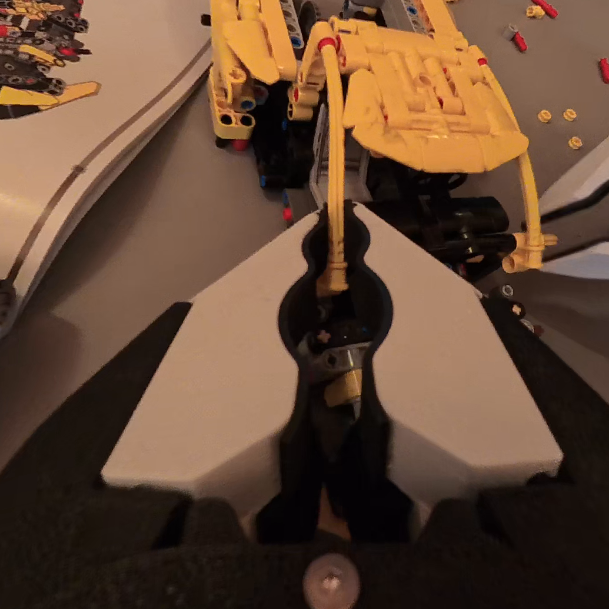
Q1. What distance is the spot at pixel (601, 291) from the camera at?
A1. It's about 23.2 cm away.

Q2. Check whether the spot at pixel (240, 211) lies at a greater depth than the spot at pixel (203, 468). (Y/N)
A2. Y

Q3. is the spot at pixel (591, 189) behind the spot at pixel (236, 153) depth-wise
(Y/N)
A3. N

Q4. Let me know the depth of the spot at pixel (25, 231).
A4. Maybe 14.5 cm.

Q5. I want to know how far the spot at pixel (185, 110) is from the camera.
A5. That's 20.0 cm.

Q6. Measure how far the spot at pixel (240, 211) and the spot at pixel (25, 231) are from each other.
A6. Somewhere around 7.4 cm.

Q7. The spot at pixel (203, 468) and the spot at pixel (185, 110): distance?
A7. I get 17.2 cm.

